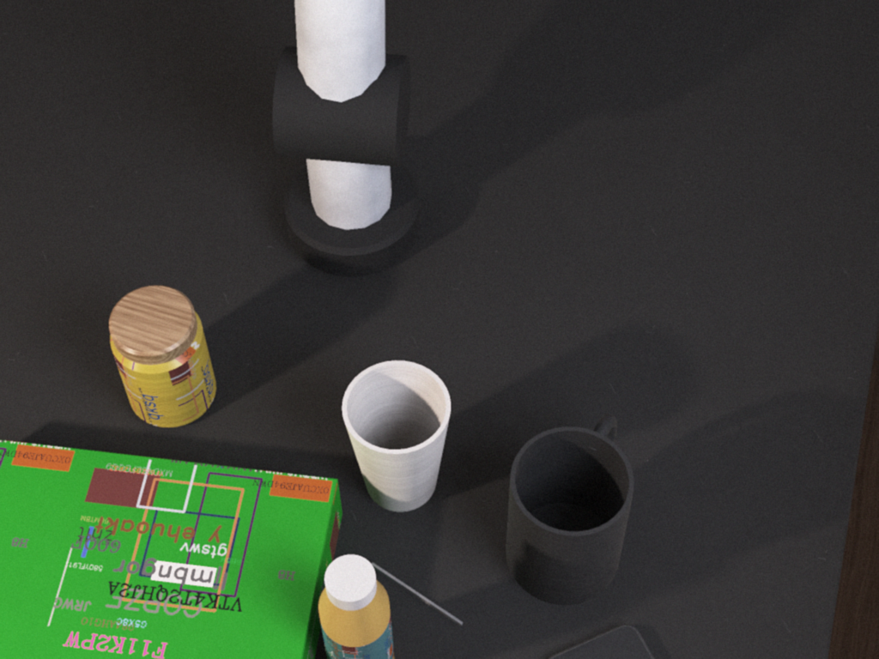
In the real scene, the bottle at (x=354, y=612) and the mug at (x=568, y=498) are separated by 21.3 cm, point to point.
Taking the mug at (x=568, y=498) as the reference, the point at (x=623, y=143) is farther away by 19.3 cm.
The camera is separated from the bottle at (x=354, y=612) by 90.6 cm.
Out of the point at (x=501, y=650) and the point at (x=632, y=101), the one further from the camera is the point at (x=632, y=101).
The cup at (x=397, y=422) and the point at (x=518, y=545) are 13.1 cm apart.
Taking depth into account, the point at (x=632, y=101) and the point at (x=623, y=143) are 4.7 cm apart.
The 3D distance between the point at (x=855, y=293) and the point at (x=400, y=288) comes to 34.6 cm.
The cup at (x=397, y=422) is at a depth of 106.4 cm.
